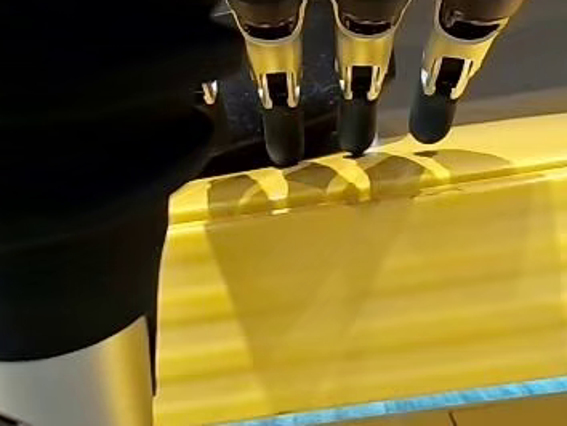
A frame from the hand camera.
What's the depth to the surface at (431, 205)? 13.0 centimetres
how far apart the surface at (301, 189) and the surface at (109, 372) 7.9 centimetres
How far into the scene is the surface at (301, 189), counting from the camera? 13.9 centimetres
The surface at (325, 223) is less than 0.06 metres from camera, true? nope
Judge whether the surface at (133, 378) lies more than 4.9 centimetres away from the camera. yep
